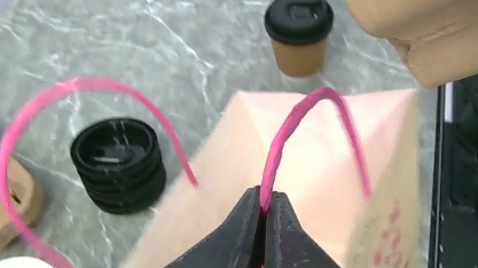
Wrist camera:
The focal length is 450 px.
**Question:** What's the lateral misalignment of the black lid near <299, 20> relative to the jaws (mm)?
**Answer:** right: 17 mm

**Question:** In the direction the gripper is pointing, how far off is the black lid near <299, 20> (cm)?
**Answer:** 38.6 cm

